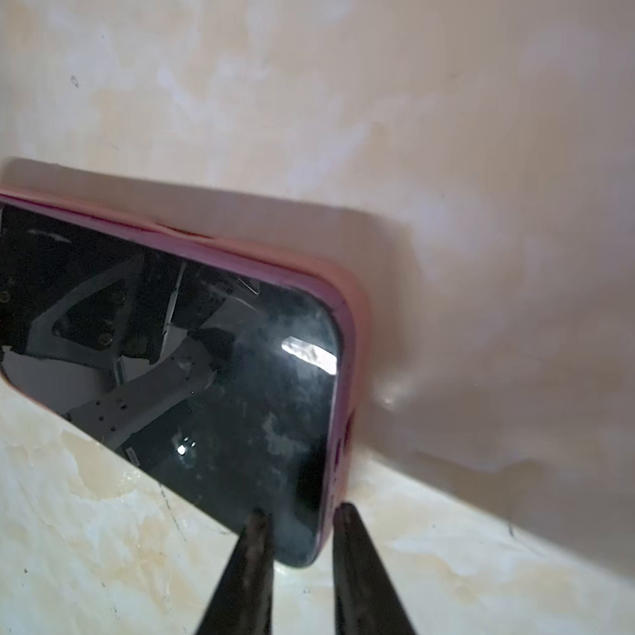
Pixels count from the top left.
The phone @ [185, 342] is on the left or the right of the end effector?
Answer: left
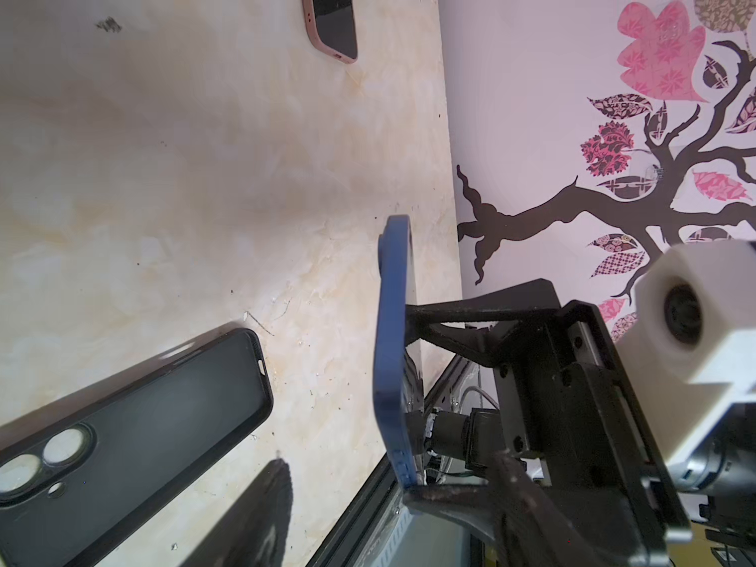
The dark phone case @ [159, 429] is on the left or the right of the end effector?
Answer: left
